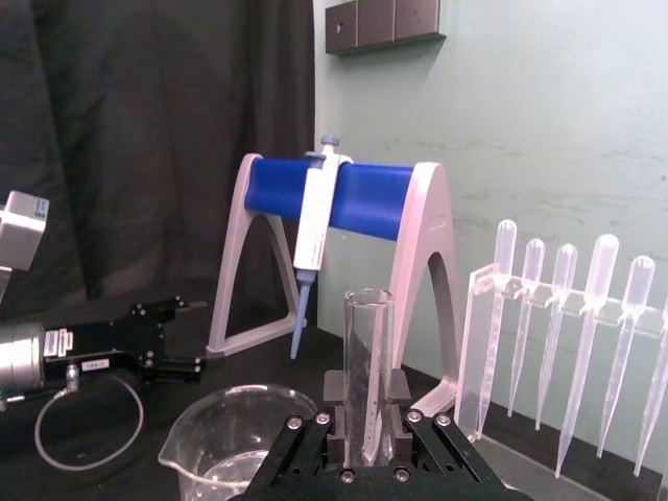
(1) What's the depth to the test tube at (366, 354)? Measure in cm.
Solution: Looks like 13.7 centimeters.
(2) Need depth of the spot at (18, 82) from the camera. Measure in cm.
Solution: It's about 60.6 centimeters away.
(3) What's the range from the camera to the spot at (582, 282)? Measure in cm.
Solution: Roughly 65.8 centimeters from the viewpoint.
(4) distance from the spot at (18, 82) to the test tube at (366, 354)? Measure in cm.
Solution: Around 72.9 centimeters, point to point.
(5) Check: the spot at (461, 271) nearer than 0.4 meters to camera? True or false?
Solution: False.
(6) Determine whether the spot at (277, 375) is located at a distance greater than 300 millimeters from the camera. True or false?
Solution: True.
